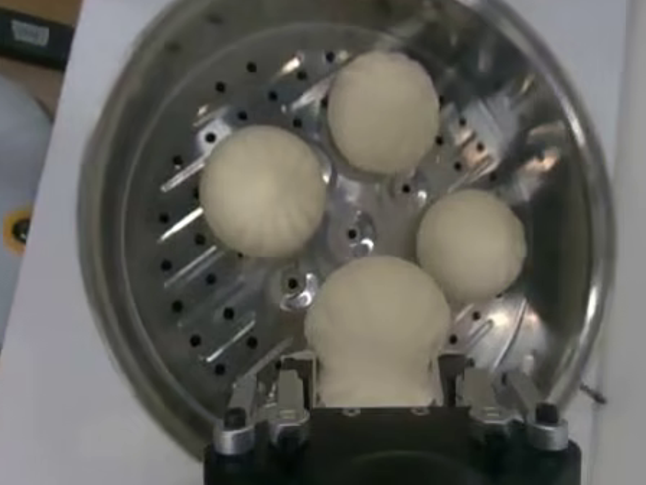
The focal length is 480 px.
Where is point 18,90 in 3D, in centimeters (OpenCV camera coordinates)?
(-51.6, -25.7, 83.9)

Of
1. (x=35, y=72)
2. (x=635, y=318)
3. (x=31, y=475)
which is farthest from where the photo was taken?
(x=35, y=72)

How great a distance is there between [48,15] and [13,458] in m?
0.924

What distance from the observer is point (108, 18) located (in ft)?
1.407

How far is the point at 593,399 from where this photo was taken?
0.516m

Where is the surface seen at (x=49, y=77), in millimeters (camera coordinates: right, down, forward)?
(-549, -332, 993)

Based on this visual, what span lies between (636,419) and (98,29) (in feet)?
2.165

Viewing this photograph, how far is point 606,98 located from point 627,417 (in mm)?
374

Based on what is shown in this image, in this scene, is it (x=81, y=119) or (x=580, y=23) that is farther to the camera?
(x=580, y=23)

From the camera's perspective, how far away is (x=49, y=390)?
15.67 inches

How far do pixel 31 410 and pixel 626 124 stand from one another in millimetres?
693

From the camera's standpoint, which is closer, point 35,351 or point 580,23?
point 35,351

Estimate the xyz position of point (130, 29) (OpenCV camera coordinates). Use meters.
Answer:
(-0.166, -0.184, 0.425)

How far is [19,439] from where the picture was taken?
38.9 centimetres

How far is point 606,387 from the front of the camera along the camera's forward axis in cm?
52.0

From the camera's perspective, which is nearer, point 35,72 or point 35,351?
point 35,351

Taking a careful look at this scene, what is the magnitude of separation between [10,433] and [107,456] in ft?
0.249

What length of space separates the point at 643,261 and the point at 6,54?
1155 millimetres

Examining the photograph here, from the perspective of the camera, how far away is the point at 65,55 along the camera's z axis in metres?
0.972

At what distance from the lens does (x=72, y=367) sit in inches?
15.87

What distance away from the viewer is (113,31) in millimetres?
428

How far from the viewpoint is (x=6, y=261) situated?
777mm

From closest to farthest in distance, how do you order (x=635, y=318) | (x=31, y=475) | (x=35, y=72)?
(x=31, y=475) → (x=635, y=318) → (x=35, y=72)
